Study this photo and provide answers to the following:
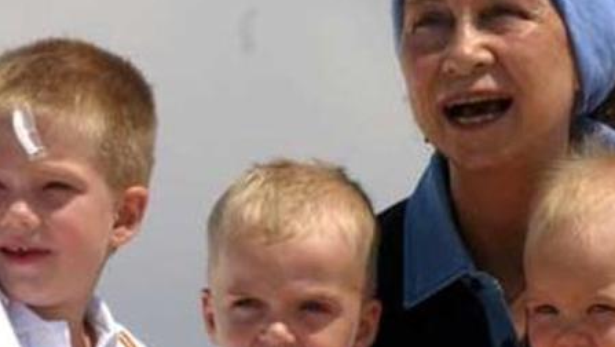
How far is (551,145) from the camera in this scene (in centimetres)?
1322

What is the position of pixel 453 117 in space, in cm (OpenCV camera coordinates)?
(30, -12, 1303)

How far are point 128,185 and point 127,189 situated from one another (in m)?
0.01

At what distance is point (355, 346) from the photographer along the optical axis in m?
12.8

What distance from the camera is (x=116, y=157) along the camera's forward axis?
1248 cm

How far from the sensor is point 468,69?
12.9 m

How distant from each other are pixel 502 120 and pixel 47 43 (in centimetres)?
96

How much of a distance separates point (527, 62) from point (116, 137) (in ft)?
3.27

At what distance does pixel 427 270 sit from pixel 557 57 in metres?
0.54

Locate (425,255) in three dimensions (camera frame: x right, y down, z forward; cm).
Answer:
(25, 18, 1338)

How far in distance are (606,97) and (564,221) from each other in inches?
67.7

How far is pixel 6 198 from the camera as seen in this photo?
11.9 metres

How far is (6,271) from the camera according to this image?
1190 centimetres

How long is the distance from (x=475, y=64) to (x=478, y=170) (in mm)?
413

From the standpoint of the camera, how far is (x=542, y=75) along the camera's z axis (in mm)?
13114

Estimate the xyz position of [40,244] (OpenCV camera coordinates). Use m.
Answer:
(-0.51, 0.14, 11.92)

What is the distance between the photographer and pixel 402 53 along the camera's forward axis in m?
13.4

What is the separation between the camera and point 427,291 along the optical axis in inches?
522
